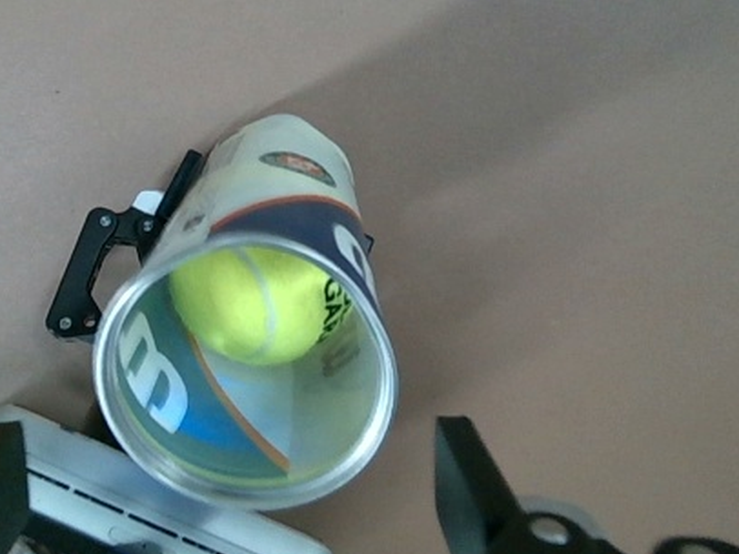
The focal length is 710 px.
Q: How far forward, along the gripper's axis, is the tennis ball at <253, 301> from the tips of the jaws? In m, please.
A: Estimated 0.079 m.
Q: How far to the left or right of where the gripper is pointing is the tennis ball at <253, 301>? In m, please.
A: Roughly 0.003 m to the right.
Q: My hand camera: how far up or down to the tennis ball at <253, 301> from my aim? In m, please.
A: A correction of 0.008 m up.
